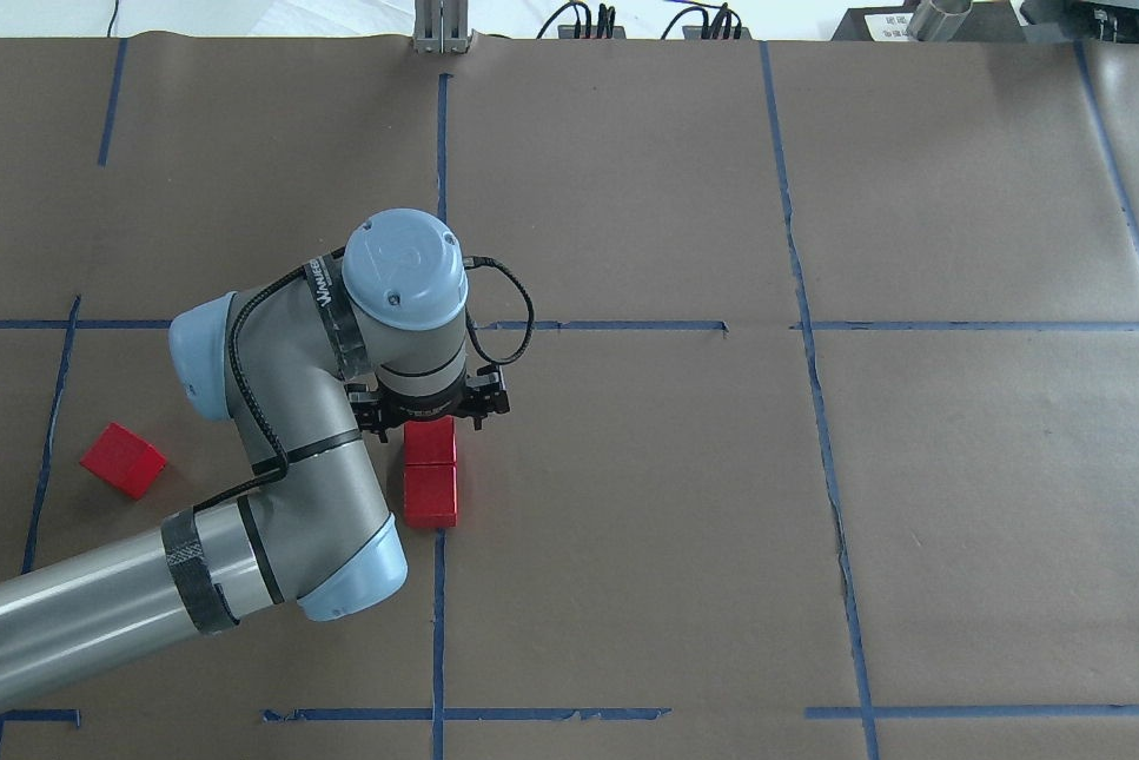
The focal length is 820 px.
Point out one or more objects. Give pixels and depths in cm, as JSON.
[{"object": "black wrist cable", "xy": [469, 262], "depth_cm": 92.8}, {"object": "aluminium frame post", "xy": [438, 26], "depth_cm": 99.2}, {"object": "brown paper mat", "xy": [845, 482], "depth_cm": 83.5}]
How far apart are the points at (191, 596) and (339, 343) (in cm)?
18.0
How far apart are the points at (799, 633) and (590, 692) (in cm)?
20.9
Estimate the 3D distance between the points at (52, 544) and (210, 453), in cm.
17.2
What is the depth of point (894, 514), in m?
0.82
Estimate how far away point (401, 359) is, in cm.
57.4
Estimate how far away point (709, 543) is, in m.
0.82
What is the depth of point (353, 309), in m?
0.52
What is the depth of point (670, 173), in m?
0.97
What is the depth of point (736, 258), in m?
0.93
